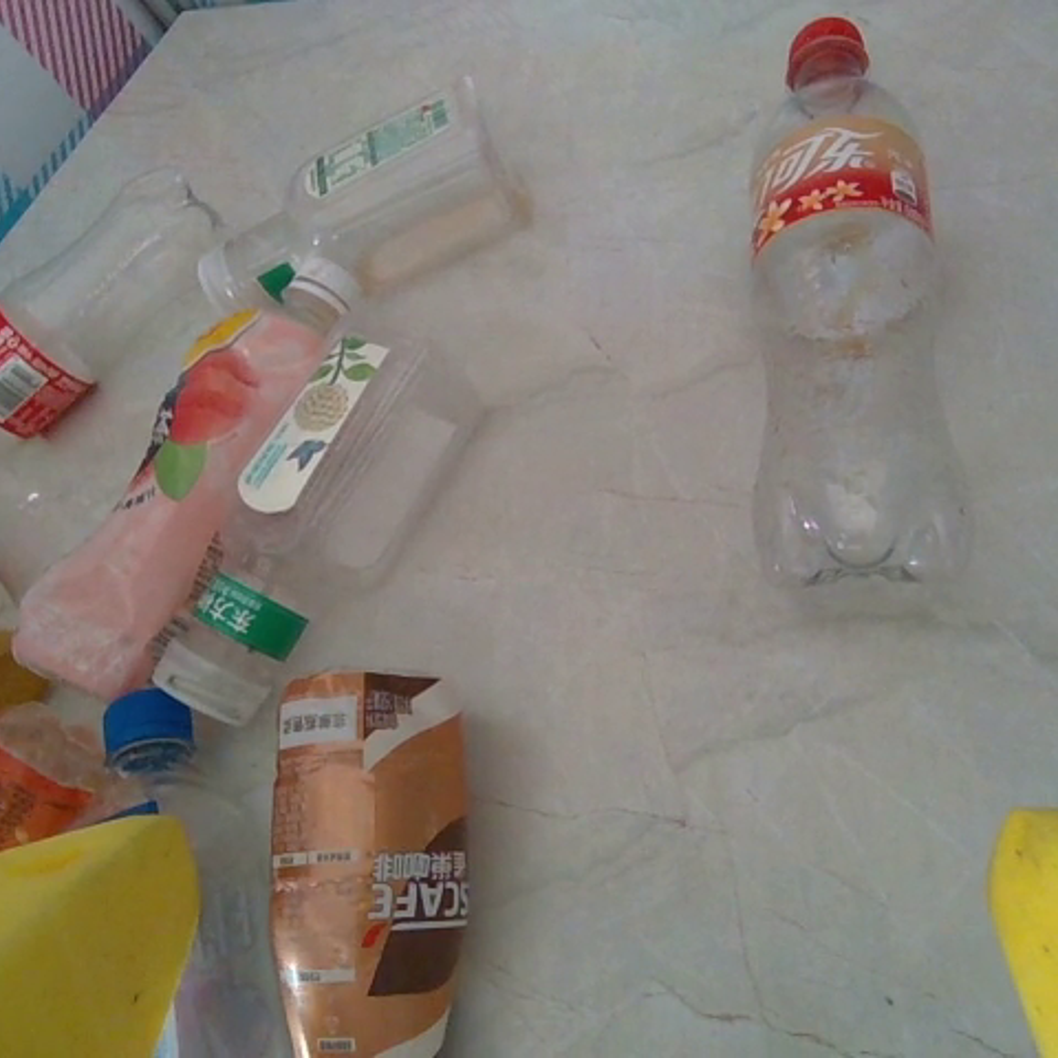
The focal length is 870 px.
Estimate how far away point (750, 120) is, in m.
0.398
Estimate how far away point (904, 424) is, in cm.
24.9
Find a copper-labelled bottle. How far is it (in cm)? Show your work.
Position in the image: (371, 869)
Endpoints: (272, 864), (466, 864)
Size in the image = 466 - 272 = 194 px
Physical size ≈ 5.6 cm
Depth = focal length × physical size / size in the image = 870 × 5.6 / 194 = 25.1 cm
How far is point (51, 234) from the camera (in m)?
0.600
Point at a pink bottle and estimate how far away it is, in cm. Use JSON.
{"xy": [155, 530], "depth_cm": 33.2}
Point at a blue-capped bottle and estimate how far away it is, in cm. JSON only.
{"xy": [144, 724], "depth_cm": 31.8}
